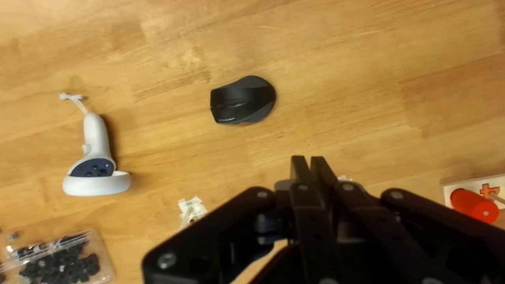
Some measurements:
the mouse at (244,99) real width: 6.8cm
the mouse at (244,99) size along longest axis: 10.4cm
